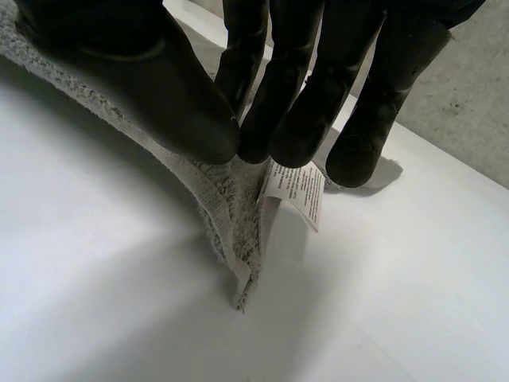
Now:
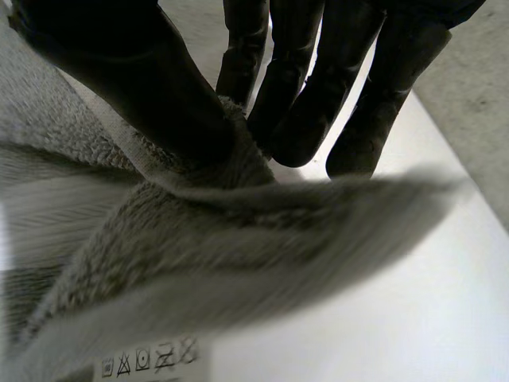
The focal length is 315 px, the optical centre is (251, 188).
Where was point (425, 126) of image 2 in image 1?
[417, 142]
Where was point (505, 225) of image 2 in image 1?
out of view
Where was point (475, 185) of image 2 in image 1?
[487, 177]
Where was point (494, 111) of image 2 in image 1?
[470, 109]
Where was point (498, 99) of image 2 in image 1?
[468, 98]
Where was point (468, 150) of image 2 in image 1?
[463, 149]
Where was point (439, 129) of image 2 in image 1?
[428, 141]
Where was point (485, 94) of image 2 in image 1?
[456, 97]
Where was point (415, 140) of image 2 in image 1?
[419, 155]
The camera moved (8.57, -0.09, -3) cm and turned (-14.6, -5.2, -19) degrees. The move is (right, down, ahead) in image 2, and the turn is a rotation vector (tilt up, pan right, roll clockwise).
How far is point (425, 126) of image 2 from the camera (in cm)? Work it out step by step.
In image 1: (417, 142)
Lens distortion: small
Without the rotation = (417, 142) rotated by (14.6, 5.2, 19) degrees = (486, 121)
Disparity in x = 486 - 425 = 61 px
Pixels from centre = 486 - 251 = 235 px
Depth = (focal length * move right - pixels from centre * move ahead) / disparity = (315 * 8.57 - 235 * (-3)) / 61 = (2699.55 - (-705)) / 61 = 3404.55 / 61 = 55.8 cm
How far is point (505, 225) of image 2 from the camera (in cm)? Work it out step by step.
In image 1: out of view, so can't triangulate
Depth by eye: about 51.9 cm
